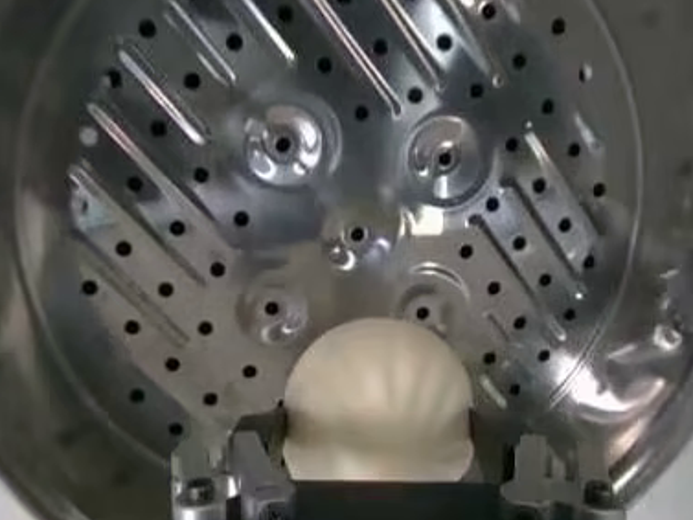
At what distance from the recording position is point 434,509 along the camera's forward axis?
0.152 m

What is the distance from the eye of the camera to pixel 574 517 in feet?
0.479

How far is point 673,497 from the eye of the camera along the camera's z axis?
54.1 centimetres

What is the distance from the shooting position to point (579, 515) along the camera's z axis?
14.4 cm

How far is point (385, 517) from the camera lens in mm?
148

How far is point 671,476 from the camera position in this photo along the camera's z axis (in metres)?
0.533

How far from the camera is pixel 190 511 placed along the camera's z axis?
138mm

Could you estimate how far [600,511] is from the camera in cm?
14.2
